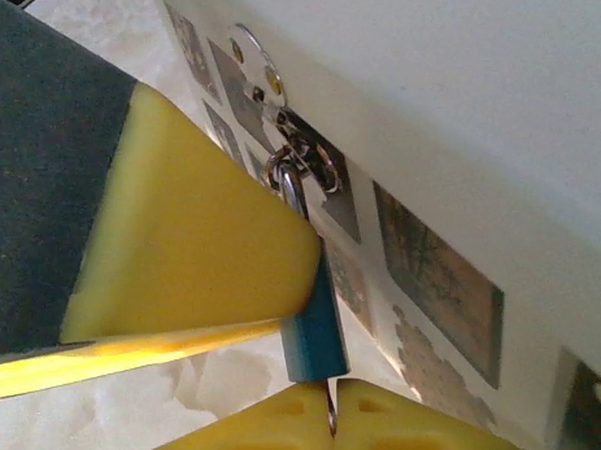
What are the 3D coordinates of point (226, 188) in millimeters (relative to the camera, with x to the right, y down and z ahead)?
(-11, -5, 75)

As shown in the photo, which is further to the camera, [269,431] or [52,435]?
[52,435]

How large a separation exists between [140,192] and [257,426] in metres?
0.037

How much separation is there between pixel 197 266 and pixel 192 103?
0.857 ft

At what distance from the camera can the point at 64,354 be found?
62 millimetres

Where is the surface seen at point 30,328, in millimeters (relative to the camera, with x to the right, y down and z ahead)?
(-30, 12, 59)

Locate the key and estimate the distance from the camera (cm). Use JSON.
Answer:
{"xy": [331, 409], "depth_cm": 8.0}

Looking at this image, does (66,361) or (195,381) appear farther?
(195,381)

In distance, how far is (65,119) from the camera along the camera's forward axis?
0.216 feet

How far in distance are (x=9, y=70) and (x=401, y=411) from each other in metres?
0.072

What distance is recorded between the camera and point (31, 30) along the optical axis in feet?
0.221

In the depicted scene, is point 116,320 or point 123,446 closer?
point 116,320

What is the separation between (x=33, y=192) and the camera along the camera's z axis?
0.063m

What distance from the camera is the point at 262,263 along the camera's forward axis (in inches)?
3.10

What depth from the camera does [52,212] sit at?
0.063m

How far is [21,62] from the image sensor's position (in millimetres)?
66

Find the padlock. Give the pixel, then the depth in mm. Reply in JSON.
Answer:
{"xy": [313, 332], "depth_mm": 86}

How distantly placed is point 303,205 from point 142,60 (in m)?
0.339

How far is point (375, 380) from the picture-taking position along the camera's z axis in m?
0.155
